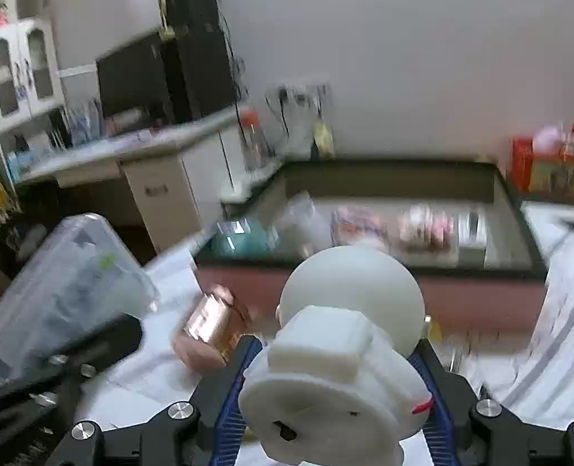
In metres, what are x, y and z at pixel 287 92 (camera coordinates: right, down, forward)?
(-0.012, -0.588, 1.360)

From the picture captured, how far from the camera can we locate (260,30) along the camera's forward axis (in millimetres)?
1263

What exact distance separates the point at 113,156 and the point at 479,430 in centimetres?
135.3

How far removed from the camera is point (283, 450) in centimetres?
8.0

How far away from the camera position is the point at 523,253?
0.225m

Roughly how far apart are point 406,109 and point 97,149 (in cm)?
139.0

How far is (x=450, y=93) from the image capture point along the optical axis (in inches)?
44.20

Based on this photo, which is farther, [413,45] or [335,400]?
[413,45]

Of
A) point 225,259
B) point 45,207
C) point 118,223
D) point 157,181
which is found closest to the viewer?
point 225,259

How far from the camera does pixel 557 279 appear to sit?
0.772 feet

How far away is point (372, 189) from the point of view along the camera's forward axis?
0.425 meters

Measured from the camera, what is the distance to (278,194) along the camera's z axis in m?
0.439

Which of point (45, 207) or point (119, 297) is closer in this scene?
point (119, 297)

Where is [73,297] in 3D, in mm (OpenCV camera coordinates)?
(-88, 24, 120)

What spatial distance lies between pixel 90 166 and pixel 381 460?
1483 mm

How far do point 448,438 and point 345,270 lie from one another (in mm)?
53

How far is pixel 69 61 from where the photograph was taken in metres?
1.723

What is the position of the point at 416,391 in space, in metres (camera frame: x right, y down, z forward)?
(0.030, 0.038, 0.072)

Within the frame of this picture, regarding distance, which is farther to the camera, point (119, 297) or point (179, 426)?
point (119, 297)

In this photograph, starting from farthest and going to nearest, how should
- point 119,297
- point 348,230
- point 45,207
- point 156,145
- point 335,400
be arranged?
point 45,207 → point 156,145 → point 348,230 → point 119,297 → point 335,400

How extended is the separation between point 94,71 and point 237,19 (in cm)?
105.1

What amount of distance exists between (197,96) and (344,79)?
563 mm

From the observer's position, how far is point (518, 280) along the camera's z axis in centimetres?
18.8
